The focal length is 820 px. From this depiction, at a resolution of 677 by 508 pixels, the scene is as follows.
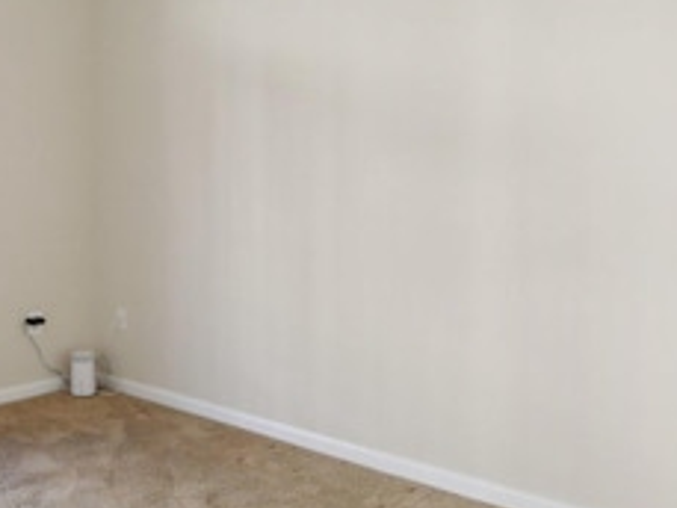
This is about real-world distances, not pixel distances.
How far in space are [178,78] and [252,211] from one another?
875 millimetres

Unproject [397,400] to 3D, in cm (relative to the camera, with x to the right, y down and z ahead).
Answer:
(20, 61, 373)

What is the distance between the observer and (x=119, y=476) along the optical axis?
3.40 m

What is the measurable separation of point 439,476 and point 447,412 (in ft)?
0.89

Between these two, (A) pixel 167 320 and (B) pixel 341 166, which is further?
(A) pixel 167 320

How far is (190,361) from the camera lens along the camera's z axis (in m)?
4.39

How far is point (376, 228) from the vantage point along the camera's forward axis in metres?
3.72

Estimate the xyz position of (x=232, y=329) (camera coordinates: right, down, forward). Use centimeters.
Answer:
(-57, 38, 423)

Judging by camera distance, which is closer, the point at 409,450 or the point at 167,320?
the point at 409,450

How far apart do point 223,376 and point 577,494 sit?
5.59 feet

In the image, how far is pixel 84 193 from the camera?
15.3ft

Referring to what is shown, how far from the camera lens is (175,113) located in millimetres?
4333

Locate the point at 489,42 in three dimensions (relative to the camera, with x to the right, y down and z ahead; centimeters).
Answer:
(55, -83, 338)

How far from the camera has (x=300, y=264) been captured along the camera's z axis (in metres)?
3.97

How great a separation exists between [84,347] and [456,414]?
2.25 m

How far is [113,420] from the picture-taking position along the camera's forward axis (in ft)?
13.6

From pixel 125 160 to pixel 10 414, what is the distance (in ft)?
5.07

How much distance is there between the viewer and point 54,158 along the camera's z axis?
14.6ft

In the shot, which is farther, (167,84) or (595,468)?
(167,84)

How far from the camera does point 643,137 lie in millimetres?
3127

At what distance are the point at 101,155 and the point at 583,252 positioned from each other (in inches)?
106
